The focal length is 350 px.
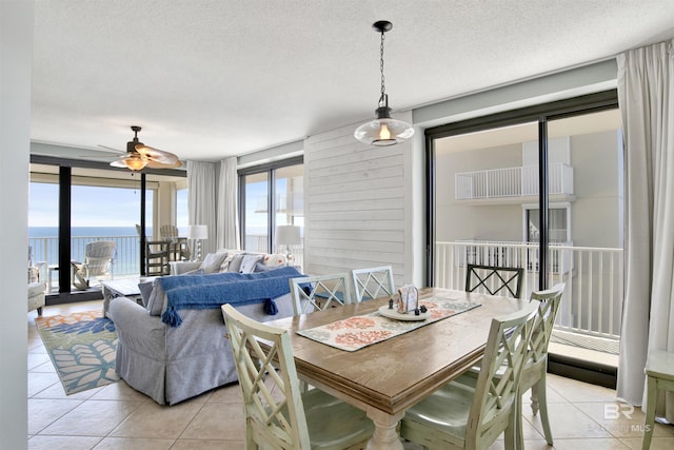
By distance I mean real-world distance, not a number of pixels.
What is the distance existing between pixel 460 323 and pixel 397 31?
72.9 inches

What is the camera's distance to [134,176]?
6.82 m

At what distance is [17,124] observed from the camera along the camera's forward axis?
1173 millimetres

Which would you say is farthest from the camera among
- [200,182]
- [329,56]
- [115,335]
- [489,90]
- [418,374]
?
[200,182]

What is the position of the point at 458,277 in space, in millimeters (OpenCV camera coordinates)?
(1776, 769, 5160)

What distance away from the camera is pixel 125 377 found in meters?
2.90

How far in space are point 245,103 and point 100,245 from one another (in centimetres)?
459

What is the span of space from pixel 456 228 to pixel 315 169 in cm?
279

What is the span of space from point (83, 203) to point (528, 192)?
7.35 meters

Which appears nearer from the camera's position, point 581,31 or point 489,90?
point 581,31

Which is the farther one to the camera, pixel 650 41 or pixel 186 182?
pixel 186 182

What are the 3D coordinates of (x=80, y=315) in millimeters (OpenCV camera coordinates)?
(-3613, 1276, 4980)

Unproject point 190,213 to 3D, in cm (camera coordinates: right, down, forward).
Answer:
(-290, -23, 697)

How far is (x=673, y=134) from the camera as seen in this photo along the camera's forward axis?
2314 millimetres

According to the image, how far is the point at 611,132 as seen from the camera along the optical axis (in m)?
4.30

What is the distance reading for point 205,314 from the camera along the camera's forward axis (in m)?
2.66

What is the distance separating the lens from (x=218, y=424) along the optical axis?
7.63 feet

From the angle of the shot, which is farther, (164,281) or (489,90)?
(489,90)

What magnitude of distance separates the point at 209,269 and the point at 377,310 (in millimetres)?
3792

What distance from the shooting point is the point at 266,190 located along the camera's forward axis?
6531mm

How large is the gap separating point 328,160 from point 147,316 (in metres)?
2.96

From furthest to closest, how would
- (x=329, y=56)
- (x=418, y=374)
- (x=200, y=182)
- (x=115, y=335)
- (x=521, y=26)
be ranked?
(x=200, y=182) > (x=115, y=335) > (x=329, y=56) > (x=521, y=26) > (x=418, y=374)

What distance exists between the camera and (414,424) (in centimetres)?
150
